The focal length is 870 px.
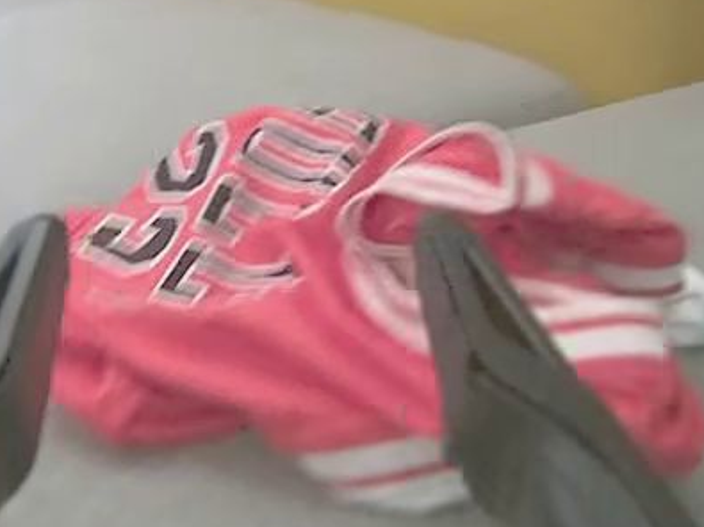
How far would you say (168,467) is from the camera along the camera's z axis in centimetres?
29.3

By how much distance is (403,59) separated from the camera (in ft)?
2.798

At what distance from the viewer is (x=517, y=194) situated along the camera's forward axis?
278 millimetres

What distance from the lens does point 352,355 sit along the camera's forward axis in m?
0.279

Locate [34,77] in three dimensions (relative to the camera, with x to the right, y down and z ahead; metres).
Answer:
(-0.372, -0.219, 0.971)

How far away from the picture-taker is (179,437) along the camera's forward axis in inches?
11.82

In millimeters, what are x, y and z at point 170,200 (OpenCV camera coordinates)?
(-80, -28, 374)

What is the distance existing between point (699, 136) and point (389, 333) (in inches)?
13.12

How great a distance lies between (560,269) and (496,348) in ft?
0.687

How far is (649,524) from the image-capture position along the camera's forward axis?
72 millimetres

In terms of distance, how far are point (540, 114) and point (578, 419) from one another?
0.746 meters

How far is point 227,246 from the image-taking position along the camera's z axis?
343 millimetres

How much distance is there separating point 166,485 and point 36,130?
58.8 cm

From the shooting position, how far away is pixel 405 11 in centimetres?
117.3

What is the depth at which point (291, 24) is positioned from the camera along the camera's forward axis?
1.067 meters

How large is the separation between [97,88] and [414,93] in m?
0.328

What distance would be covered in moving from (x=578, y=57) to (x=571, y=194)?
0.651 m

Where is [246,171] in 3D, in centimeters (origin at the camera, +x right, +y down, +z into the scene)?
(-4.4, -3.9, 36.1)
